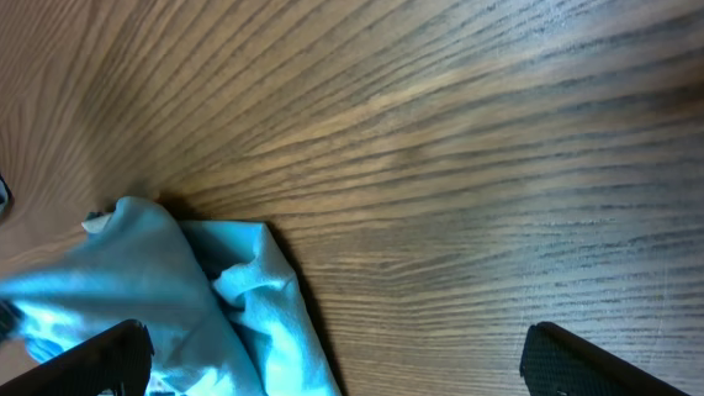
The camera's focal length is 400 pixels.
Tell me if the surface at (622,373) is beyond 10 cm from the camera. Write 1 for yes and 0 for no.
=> 0
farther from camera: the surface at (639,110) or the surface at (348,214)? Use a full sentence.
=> Ranking the surface at (639,110) and the surface at (348,214) by depth, the farther comes out as the surface at (348,214).
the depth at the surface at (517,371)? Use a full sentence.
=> From the look of it, the surface at (517,371) is 17.7 cm from the camera.
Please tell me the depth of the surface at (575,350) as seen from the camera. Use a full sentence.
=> In camera coordinates, the surface at (575,350) has a depth of 7.8 cm.
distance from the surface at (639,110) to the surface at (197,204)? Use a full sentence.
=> The distance from the surface at (639,110) to the surface at (197,204) is 23.2 cm.
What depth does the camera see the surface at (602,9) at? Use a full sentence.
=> The distance between the lens and the surface at (602,9) is 11.4 cm.
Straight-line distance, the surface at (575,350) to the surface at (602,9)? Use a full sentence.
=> The real-world distance between the surface at (575,350) and the surface at (602,9) is approximately 9.4 cm.
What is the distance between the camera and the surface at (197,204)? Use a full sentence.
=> The distance between the lens and the surface at (197,204) is 25.6 cm.
